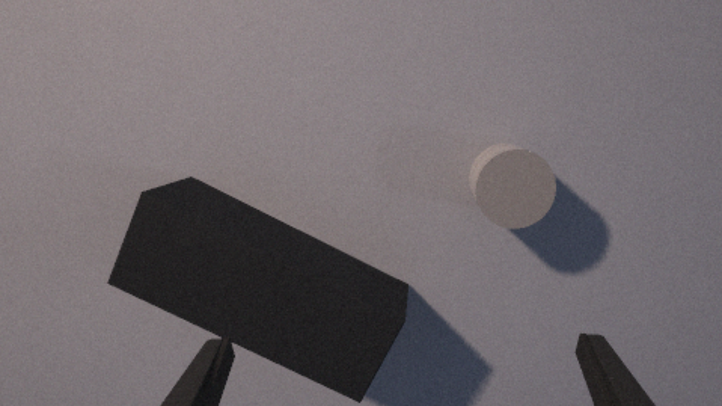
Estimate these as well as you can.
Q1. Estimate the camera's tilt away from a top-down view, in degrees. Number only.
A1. 12

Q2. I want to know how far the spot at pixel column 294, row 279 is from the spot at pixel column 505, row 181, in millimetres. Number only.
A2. 79

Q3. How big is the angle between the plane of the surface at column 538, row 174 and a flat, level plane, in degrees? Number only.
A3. 0

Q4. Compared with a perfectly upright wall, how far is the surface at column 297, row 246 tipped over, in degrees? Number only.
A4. 0

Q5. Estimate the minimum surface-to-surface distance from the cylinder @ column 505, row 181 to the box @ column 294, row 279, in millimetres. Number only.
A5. 44

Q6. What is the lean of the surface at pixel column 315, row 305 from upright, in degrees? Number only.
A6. 90

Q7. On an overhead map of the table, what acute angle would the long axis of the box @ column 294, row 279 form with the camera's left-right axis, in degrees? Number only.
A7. 26

